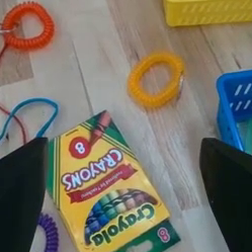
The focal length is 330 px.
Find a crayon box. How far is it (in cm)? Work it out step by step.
Location: (108, 189)
Edge pixels: (64, 221), (146, 175)
Apparent size = sqrt((146 - 64)**2 + (221 - 175)**2) = 94 px
Real size ~ 7.1 cm
Distance = focal length * real size / apparent size = 330 * 7.1 / 94 = 24.9 cm
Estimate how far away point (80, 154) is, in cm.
26.3
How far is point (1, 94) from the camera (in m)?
0.30
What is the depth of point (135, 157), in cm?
26.1
